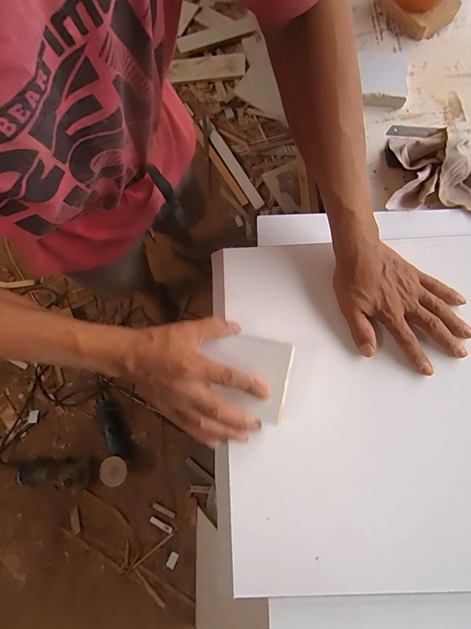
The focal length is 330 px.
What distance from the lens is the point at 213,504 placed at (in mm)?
1040

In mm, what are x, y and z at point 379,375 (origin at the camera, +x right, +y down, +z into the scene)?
(158, 66, 362)

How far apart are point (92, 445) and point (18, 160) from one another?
1.11 m

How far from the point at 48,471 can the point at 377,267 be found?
1197mm

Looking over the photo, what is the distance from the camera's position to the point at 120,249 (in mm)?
576

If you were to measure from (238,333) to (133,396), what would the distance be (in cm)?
91.9

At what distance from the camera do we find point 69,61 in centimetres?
20.7

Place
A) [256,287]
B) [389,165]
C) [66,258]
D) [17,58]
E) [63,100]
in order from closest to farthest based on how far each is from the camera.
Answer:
1. [17,58]
2. [63,100]
3. [256,287]
4. [389,165]
5. [66,258]

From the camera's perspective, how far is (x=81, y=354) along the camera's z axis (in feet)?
1.07

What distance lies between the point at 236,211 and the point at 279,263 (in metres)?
0.96

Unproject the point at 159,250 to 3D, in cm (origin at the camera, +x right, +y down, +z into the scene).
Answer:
(-29.8, -25.0, 129.1)

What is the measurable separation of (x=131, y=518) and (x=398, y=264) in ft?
3.74

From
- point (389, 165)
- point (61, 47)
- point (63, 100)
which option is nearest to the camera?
point (61, 47)

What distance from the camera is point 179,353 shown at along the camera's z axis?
0.32 metres

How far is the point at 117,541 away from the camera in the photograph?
1065 millimetres

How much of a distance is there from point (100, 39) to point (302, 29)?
0.524ft

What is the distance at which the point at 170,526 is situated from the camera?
106.8cm

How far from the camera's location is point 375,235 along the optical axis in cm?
35.4

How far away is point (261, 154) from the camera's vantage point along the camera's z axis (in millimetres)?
1326

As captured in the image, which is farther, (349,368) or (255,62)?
(255,62)

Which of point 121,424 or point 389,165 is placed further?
point 121,424

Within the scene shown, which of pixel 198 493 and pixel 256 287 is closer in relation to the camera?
pixel 256 287

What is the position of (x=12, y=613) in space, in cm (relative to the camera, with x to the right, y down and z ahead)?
(-70.0, 93.7, 103.4)
